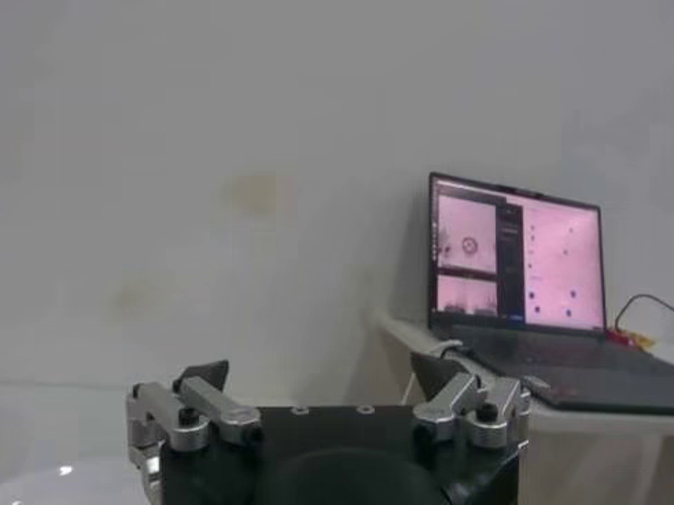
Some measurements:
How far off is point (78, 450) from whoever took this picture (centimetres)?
48.1 cm
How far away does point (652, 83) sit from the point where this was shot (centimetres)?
90.8 cm
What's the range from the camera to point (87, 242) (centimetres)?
61.8 cm
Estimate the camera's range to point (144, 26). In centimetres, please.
61.2 cm
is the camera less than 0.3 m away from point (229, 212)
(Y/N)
N
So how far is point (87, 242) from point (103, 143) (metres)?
0.142 m
